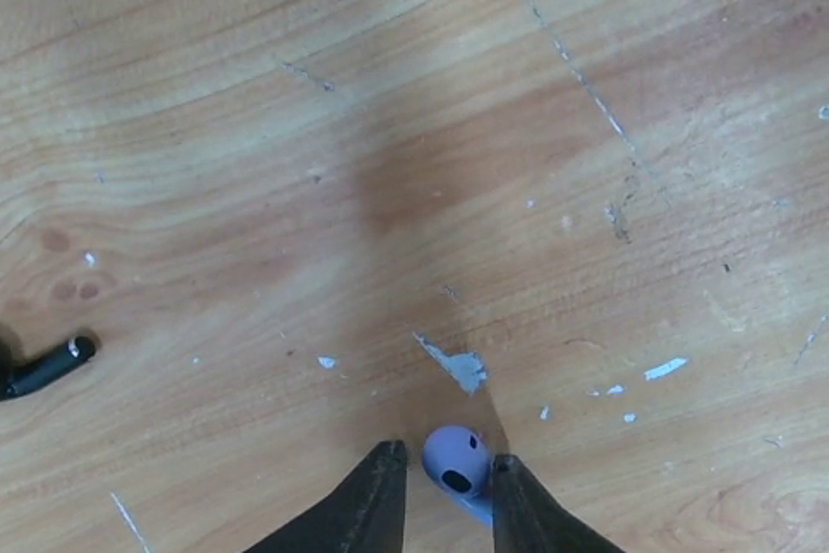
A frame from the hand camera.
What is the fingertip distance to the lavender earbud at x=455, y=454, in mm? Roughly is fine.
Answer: 6mm
